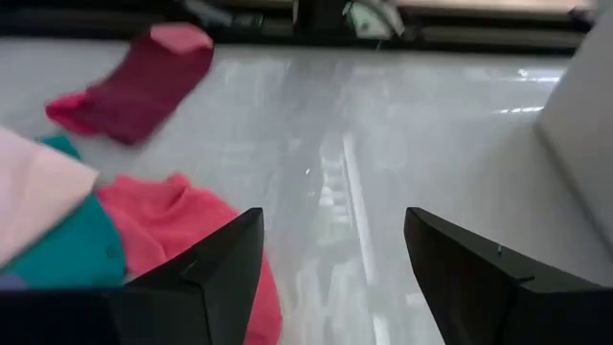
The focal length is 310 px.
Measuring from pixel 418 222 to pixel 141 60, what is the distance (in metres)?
0.301

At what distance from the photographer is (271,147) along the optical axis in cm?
26.5

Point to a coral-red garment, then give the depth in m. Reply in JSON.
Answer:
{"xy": [182, 230], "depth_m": 0.209}

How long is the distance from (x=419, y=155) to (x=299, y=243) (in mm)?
133

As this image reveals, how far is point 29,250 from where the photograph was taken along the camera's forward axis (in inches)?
7.33

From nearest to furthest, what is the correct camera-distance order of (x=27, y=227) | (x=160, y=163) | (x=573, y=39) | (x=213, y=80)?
(x=27, y=227)
(x=160, y=163)
(x=213, y=80)
(x=573, y=39)

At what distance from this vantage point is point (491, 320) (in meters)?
0.064

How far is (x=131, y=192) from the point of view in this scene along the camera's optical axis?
22.1cm

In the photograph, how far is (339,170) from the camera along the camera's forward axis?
0.257m

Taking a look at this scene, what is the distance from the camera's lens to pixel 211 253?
0.071 meters

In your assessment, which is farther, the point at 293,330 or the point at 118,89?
the point at 118,89

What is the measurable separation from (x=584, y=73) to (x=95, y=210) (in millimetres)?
375

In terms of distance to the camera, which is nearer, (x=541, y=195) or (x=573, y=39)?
(x=541, y=195)

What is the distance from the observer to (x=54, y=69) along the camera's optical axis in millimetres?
296

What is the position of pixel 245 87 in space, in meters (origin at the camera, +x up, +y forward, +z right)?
(0.082, 0.301, -0.058)

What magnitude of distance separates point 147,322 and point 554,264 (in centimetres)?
27.6

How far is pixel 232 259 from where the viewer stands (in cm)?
7.3

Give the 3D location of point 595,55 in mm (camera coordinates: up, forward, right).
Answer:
(87, 229, 216)
